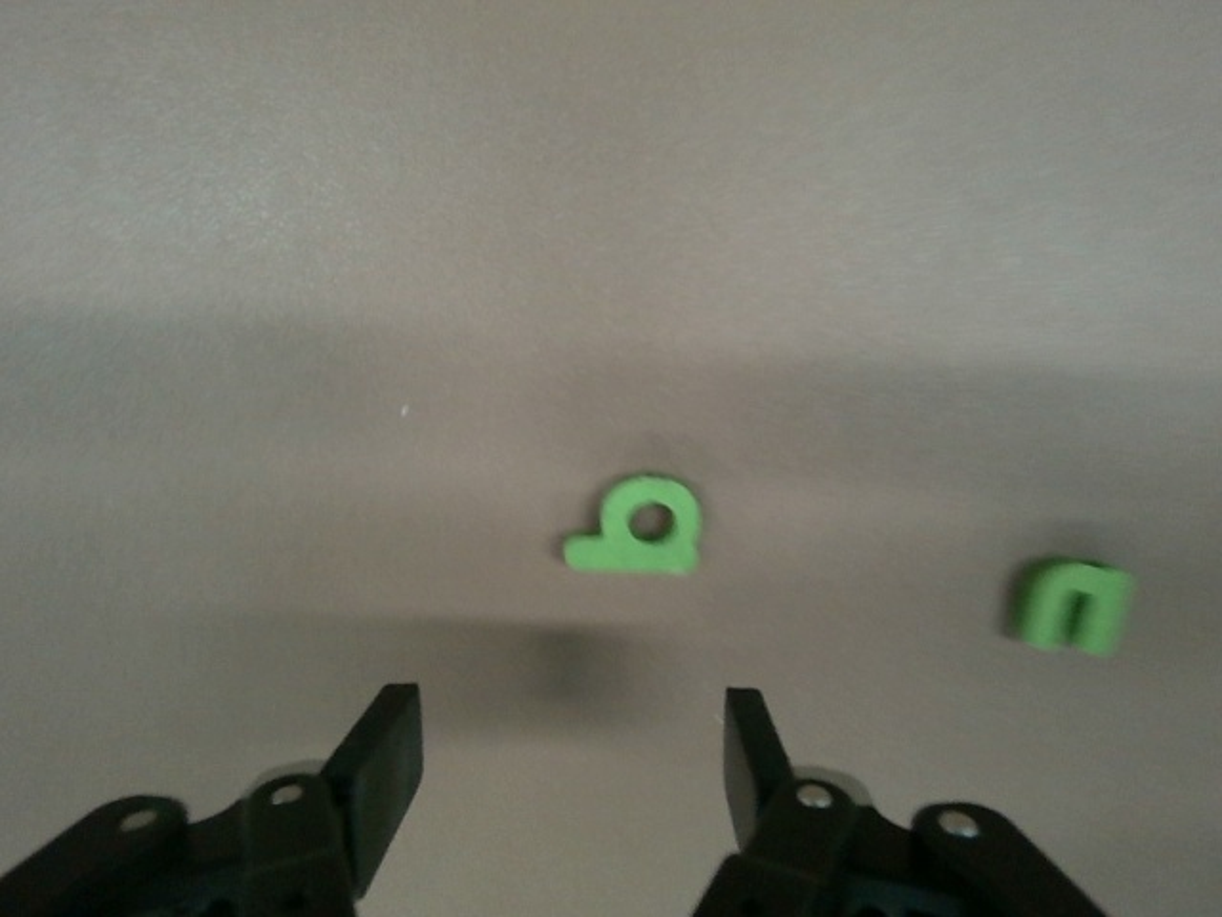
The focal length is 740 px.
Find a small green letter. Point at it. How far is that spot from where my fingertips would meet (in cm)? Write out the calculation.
Where the fingertips would meet: at (570, 746), depth ≈ 16.4 cm
Small green letter: at (617, 549), depth ≈ 17.7 cm
Ahead = object depth − fingertip depth = 17.7 − 16.4 = 1.3 cm
Right of the fingertips ≈ 1.0 cm
Down from the fingertips ≈ -4.3 cm
Straight-line distance = √(ahead² + right² + down²) = √(1.3² + 1.0² + (-4.3)²) = 4.6 cm
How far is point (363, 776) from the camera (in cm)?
12.3
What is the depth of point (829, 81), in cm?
16.7
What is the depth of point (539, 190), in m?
0.17
